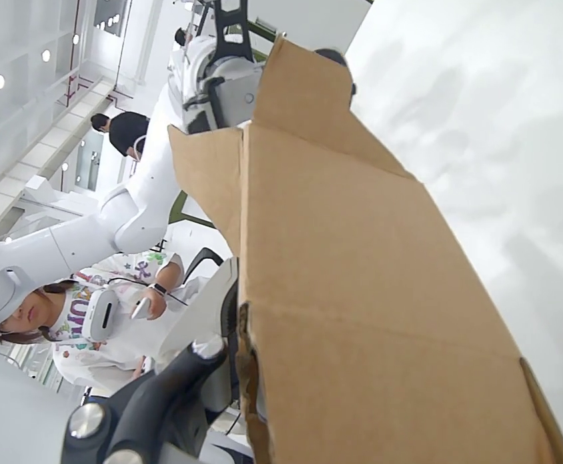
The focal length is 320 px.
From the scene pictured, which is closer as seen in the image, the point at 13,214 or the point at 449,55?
the point at 449,55

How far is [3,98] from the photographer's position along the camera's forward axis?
5087 millimetres

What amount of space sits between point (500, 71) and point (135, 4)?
7.459 meters

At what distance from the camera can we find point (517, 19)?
10.72 inches

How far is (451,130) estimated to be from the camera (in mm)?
310

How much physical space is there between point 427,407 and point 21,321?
1053 mm

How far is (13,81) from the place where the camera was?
5.180m

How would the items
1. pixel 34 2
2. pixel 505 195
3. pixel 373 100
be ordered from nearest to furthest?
pixel 505 195
pixel 373 100
pixel 34 2

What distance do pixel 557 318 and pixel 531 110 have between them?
153 millimetres

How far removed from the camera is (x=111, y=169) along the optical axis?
6206mm

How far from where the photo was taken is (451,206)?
28.6 centimetres

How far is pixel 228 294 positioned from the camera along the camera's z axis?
9.8 centimetres

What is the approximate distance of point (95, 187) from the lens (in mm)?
6178

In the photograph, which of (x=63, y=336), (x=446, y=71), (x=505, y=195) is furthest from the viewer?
(x=63, y=336)

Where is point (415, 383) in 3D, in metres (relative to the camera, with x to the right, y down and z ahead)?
(0.030, 0.034, 0.070)

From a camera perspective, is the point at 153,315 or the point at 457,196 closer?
the point at 457,196

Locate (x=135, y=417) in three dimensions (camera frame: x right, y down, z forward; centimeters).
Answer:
(-3.1, 3.9, 6.1)

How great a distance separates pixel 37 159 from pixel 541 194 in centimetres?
738.4

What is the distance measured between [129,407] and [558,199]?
0.876ft

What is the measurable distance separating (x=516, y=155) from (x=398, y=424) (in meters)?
0.258

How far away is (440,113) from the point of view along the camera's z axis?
1.075ft

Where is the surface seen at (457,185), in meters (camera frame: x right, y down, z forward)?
(0.152, -0.041, 0.287)

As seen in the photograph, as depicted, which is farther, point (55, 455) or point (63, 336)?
point (63, 336)
